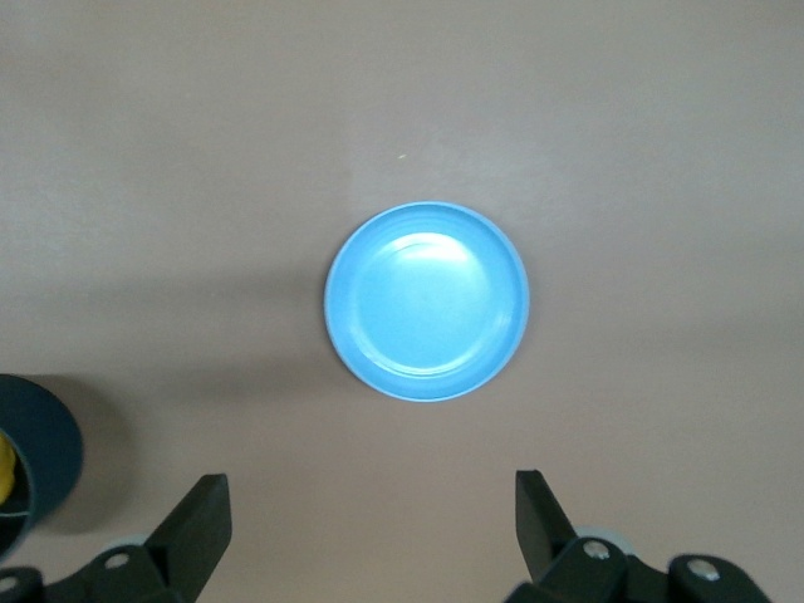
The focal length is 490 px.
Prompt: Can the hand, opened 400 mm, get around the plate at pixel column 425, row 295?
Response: Yes

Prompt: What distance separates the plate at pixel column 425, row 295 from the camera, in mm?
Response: About 484 mm

